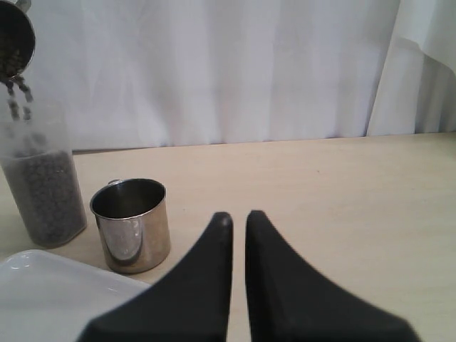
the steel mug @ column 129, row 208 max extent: 110 millimeters
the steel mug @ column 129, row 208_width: 75 millimeters
